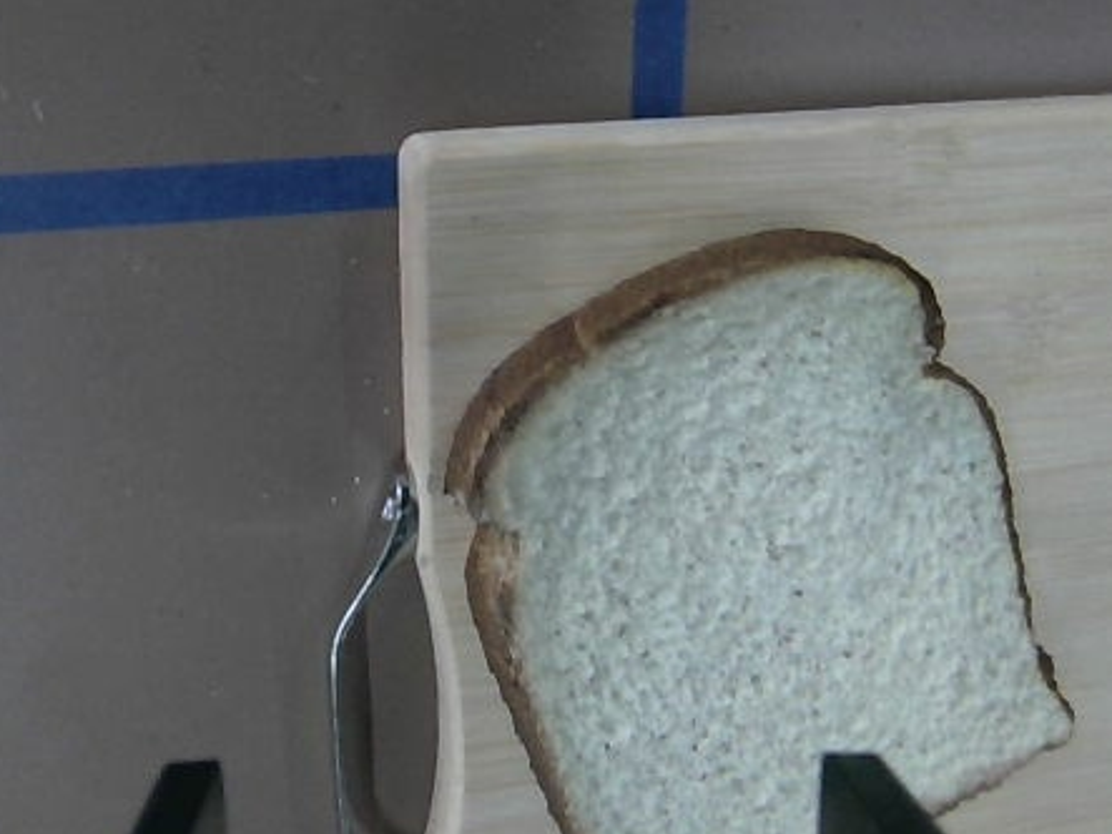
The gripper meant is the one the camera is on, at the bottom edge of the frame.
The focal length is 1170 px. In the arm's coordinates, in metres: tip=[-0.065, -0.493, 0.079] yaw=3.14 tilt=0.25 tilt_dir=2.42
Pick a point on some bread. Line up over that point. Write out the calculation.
Bread: at (744, 558)
Where the gripper would land: (427, 592)
Gap right in the picture ≈ 0.058 m
Gap up in the picture ≈ 0.006 m
Picture right, in the arm's axes = (cos(yaw), sin(yaw)) = (cos(3.14), sin(3.14)) = (-1.000, 0.002)
Picture up, in the arm's axes = (-sin(yaw), cos(yaw)) = (-0.002, -1.000)
Move = gap right * picture right + gap up * picture up = 0.058 * (-1.000, 0.002) + 0.006 * (-0.002, -1.000) = (-0.058, -0.006) m
Target = tip + move = (-0.065, -0.493) + (-0.058, -0.006) = (-0.123, -0.499) m
Length of the move = sqrt((-0.058)^2 + (-0.006)^2) = 0.058 m
Lined up before moving (within 0.02 m)? 0.058 >= 0.02, so no
